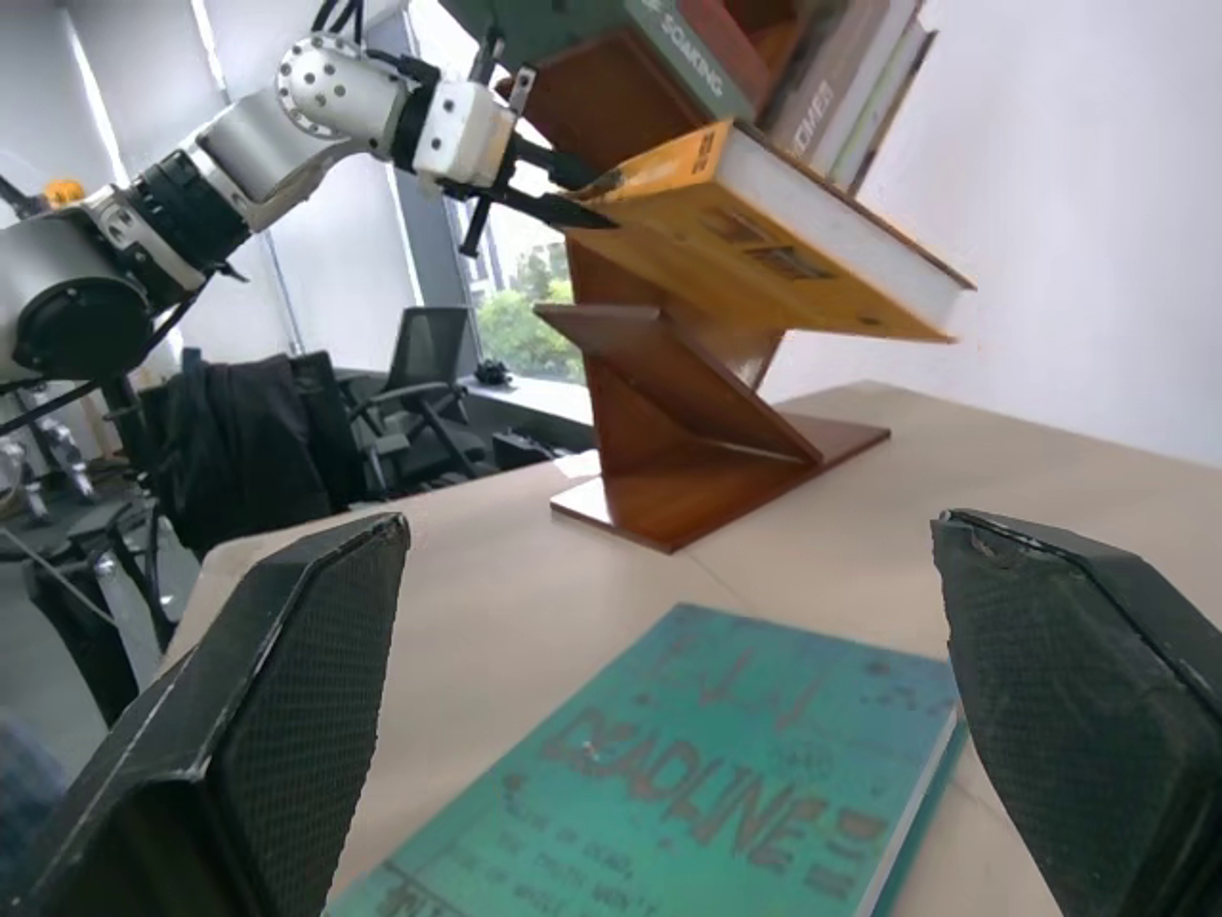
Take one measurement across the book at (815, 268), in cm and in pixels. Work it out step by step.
Actual size ~ 22.1 cm
Edges: (622, 162), (947, 341)
Size in the image = sqrt((947 - 622)**2 + (341 - 162)**2) = 371 px
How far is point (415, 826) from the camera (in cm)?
35.8
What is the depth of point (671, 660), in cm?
39.6
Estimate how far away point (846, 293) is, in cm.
44.3
